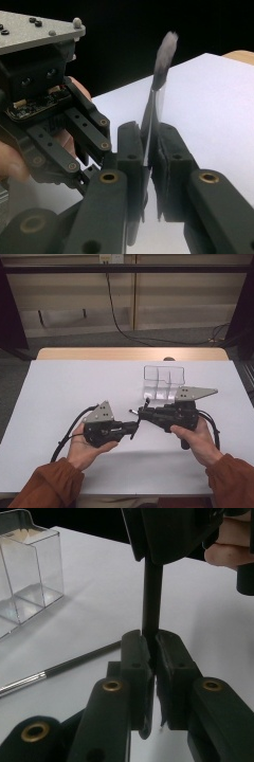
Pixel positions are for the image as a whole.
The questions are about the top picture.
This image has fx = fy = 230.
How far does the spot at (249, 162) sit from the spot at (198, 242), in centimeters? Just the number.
24
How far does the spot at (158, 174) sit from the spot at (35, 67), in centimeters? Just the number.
11
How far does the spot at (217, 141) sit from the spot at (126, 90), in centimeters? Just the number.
25
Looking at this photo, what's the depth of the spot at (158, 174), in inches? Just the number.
3
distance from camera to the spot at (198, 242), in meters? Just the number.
0.06
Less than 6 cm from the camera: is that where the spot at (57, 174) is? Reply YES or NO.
NO
